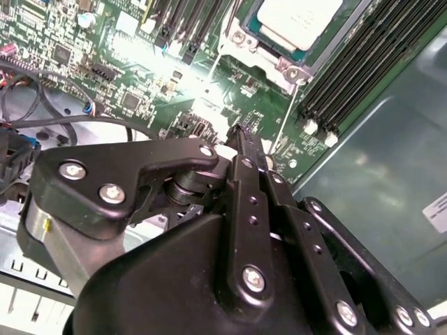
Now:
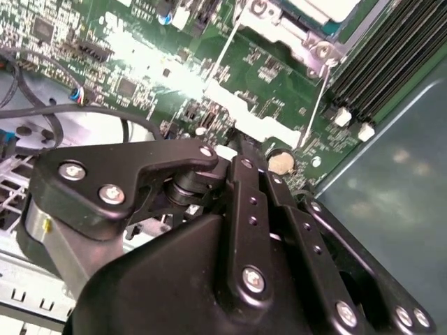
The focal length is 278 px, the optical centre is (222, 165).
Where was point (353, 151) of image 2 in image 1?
[324, 154]
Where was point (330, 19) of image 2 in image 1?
[297, 48]
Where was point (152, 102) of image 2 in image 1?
[152, 113]
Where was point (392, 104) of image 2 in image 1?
[354, 115]
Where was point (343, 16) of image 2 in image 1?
[307, 45]
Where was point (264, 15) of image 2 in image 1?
[243, 45]
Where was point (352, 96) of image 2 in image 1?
[319, 109]
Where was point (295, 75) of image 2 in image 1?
[271, 92]
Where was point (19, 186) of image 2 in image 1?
hidden
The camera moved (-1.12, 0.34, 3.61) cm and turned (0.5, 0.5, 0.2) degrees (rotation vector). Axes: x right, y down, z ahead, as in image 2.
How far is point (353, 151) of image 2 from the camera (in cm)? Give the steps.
Match in image 1: (324, 154)
Lens distortion: small
With the camera's turn undone = (324, 154) rotated by (-0.5, -0.5, -0.2) degrees = (321, 156)
Parallax in x = 321 - 353 = -32 px
Pixels from centre = 321 - 222 = 99 px
Depth = (focal length · move right - pixels from centre · move ahead) / parallax = (278 · (-1.12) - 99 · 3.61) / (-32) = (-311.36 - 357.39) / (-32) = -668.75 / (-32) = 20.9 cm
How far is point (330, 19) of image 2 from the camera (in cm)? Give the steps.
Match in image 1: (297, 48)
Lens distortion: small
With the camera's turn undone = (297, 48) rotated by (-0.5, -0.5, -0.2) degrees = (294, 51)
Parallax in x = 294 - 330 = -36 px
Pixels from centre = 294 - 222 = 72 px
Depth = (focal length · move right - pixels from centre · move ahead) / parallax = (278 · (-1.12) - 72 · 3.61) / (-36) = (-311.36 - 259.92) / (-36) = -571.28 / (-36) = 15.9 cm
